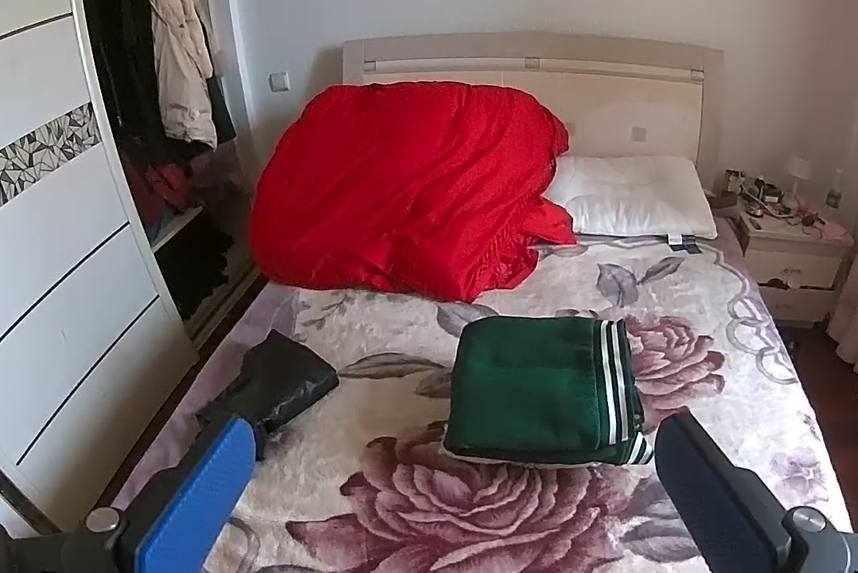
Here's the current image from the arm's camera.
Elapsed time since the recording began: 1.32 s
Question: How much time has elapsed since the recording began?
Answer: The elapsed time since the recording began is 1.32 s.

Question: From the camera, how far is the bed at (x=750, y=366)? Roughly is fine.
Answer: 690 mm

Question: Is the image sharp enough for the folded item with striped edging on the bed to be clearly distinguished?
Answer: Yes, the folded item and its stripes are clearly distinguishable.

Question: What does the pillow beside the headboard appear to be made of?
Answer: Soft fabric with padding

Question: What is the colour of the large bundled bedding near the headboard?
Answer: The large bundled bedding is bright red.

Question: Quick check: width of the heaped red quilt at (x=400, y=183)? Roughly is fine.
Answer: 659 mm

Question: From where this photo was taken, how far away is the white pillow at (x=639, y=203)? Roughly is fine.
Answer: 1066 mm

